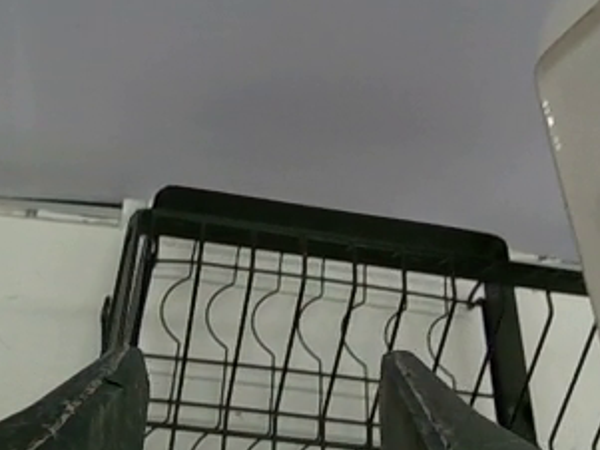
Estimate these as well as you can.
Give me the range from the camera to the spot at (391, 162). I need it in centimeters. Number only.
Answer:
68.2
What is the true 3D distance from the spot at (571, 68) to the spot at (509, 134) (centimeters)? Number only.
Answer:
34.1
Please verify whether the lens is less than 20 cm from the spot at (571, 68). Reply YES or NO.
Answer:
NO
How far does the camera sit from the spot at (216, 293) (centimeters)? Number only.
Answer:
62.6
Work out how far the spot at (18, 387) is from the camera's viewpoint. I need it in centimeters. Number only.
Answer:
54.5
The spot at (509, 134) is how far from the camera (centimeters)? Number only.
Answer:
66.3
